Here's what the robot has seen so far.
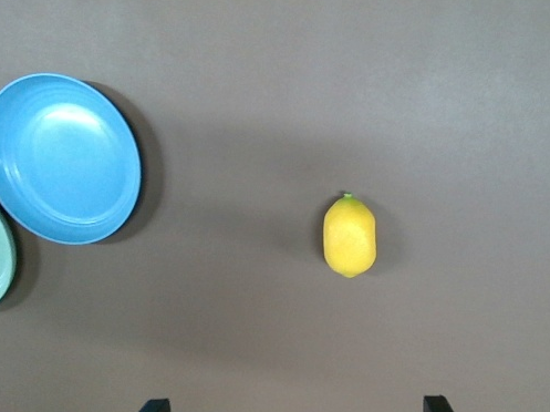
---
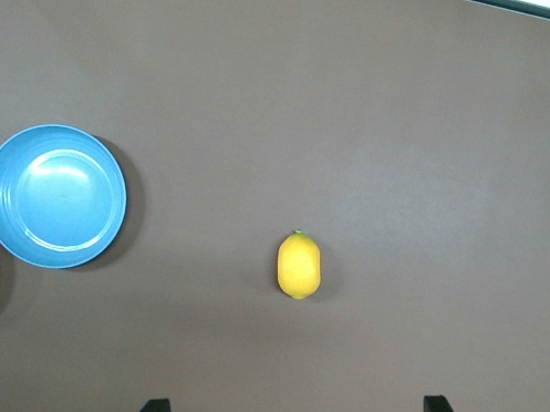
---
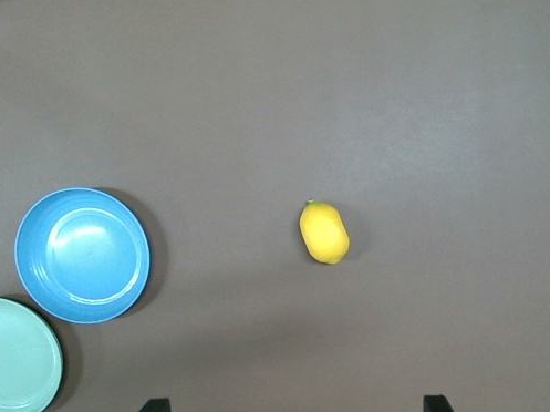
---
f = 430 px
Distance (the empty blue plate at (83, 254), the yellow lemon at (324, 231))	36.2 centimetres
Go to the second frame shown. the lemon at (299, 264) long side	9.1 centimetres
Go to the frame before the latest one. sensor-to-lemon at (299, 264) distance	55.2 centimetres
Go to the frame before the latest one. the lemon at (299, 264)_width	5.8 centimetres
